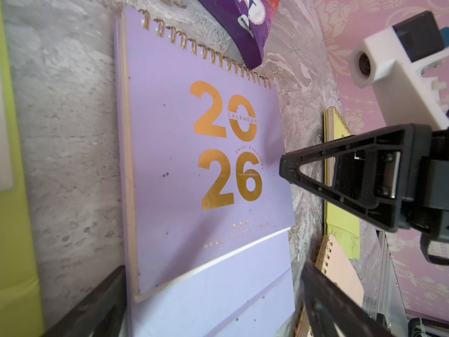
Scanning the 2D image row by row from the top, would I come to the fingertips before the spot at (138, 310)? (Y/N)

Y

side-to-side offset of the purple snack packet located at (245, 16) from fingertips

Right: 0.9 inches

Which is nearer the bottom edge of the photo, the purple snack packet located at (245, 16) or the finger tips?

The finger tips

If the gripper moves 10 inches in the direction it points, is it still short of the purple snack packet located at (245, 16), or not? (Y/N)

N

